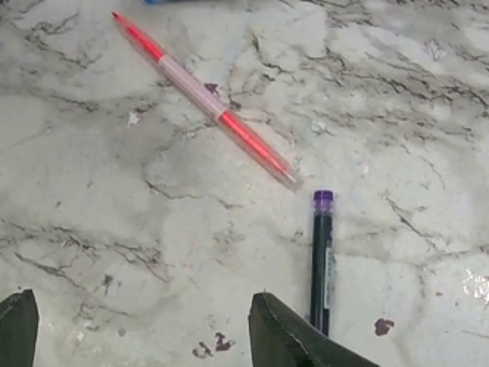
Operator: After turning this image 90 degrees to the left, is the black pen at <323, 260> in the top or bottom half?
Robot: top
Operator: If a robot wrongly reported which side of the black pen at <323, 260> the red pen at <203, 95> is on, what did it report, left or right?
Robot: right
